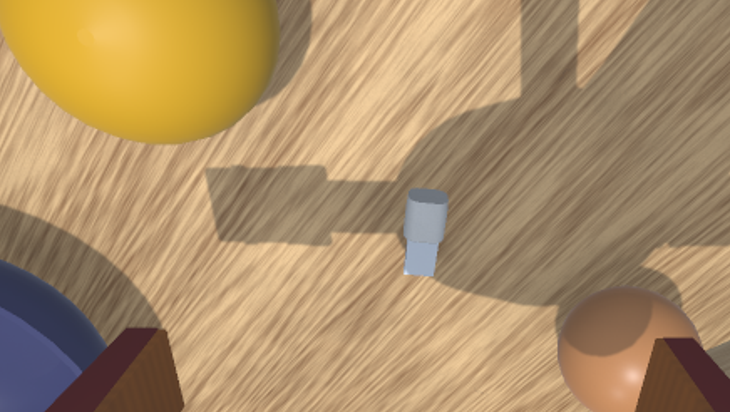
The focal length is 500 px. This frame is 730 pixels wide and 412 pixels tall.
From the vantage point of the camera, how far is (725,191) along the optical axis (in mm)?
191

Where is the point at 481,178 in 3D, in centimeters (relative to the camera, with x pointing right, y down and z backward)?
(4.7, -1.1, -19.7)

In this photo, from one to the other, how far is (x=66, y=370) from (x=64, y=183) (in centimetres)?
9.7

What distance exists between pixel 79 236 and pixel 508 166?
17.6 centimetres

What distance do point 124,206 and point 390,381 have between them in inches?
5.59

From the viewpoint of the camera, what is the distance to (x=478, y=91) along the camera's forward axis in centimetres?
18.3

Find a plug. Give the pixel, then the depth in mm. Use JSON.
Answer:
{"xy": [424, 230], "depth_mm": 193}

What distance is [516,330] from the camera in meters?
0.228

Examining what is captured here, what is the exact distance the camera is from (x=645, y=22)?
0.168 m

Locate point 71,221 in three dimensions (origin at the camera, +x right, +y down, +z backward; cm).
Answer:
(-11.6, 0.7, -21.8)

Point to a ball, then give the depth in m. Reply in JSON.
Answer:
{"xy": [141, 32], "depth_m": 0.119}

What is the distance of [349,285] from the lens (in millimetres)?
223

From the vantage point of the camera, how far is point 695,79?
6.85 inches

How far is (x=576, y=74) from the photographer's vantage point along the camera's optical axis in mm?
177

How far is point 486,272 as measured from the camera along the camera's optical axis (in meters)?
0.215

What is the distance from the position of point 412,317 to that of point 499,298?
4.1cm
